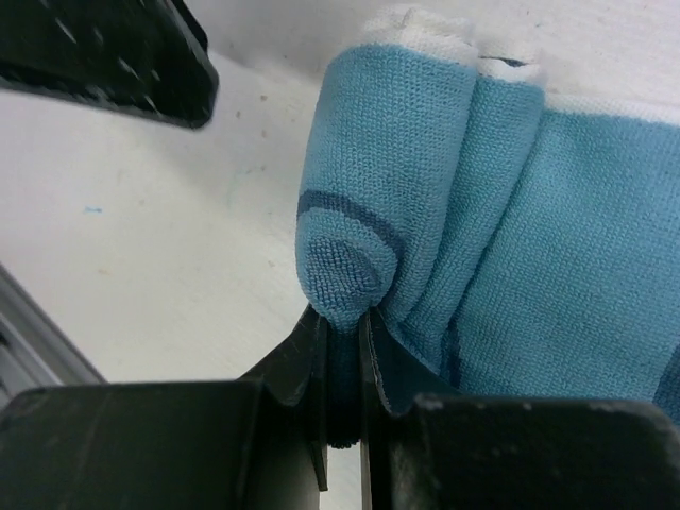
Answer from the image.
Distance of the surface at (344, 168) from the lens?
4.8 inches

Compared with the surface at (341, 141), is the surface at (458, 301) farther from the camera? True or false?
true

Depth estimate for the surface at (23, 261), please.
11.4 inches

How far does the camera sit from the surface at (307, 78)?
7.1 inches

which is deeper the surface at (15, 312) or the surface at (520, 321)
the surface at (15, 312)

